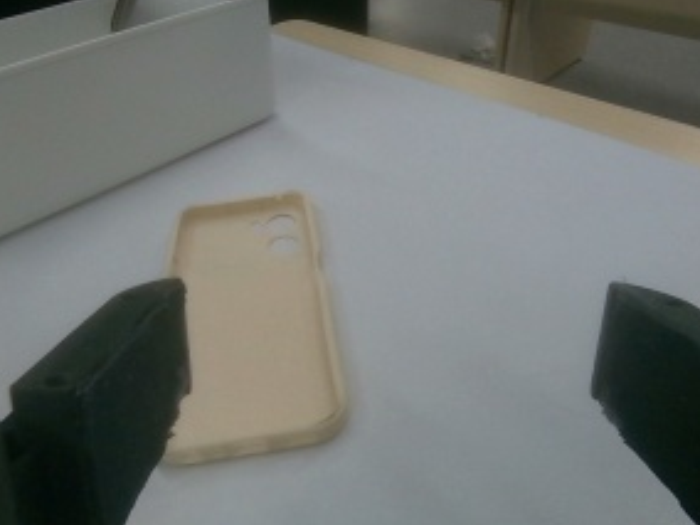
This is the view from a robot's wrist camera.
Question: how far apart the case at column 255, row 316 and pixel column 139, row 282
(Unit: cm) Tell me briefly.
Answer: approx 7.3 cm

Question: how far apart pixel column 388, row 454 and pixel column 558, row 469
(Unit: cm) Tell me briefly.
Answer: approx 6.2 cm

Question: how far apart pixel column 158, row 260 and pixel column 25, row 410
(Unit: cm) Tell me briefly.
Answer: approx 24.9 cm

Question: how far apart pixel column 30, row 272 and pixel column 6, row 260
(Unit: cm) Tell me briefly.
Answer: approx 2.4 cm

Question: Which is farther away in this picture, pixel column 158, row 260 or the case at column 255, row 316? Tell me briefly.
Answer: Pixel column 158, row 260, I'd say.

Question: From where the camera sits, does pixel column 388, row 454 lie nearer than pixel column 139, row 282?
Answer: yes

